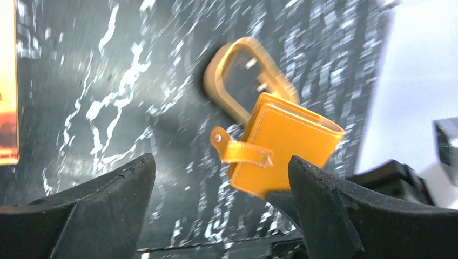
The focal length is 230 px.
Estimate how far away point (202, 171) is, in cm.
38.9
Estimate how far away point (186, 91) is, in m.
0.354
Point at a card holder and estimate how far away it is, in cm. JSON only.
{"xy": [287, 131], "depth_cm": 20.7}
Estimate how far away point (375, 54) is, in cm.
71.7
